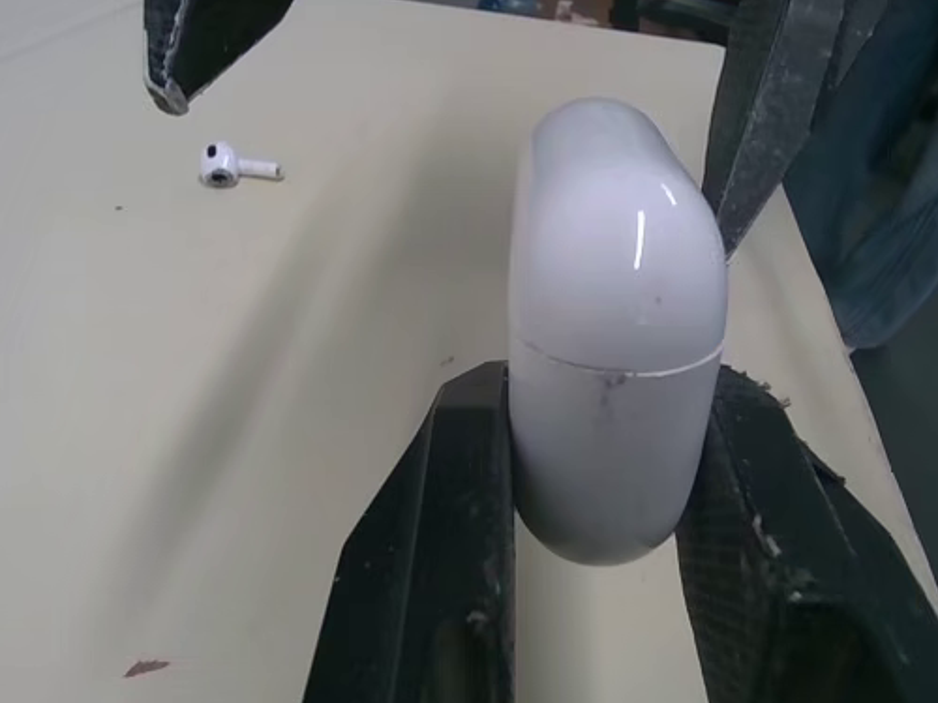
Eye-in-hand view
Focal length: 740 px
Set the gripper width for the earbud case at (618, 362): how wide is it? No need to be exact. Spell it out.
two centimetres
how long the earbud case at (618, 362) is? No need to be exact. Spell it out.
five centimetres
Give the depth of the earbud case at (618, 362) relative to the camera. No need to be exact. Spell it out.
six centimetres
